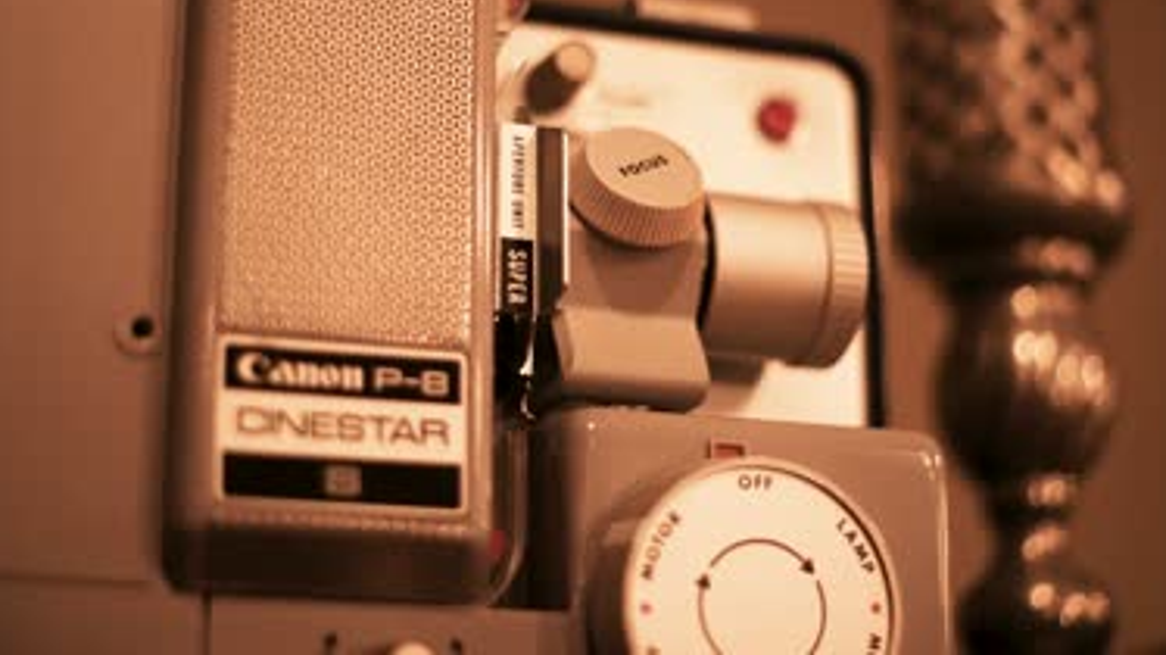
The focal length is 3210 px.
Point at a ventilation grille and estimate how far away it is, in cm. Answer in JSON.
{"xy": [350, 145], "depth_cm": 55.1}
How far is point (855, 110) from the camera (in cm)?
68.7
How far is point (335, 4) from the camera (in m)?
0.56
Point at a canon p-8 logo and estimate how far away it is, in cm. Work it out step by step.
Pixel: (341, 375)
Edge pixels: (229, 366), (456, 382)
Size in the image = √((456 − 229)² + (382 − 366)²) = 228 px
Physical size ≈ 3.8 cm
Distance = focal length × physical size ÷ size in the image = 3210 × 3.8 ÷ 228 = 53.5 cm
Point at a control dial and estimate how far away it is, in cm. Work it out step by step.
Pixel: (637, 188)
Edge pixels: (575, 157), (703, 219)
Size in the image = √((703 − 575)² + (219 − 157)²) = 142 px
Physical size ≈ 2.6 cm
Distance = focal length × physical size ÷ size in the image = 3210 × 2.6 ÷ 142 = 58.8 cm
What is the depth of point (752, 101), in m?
0.68
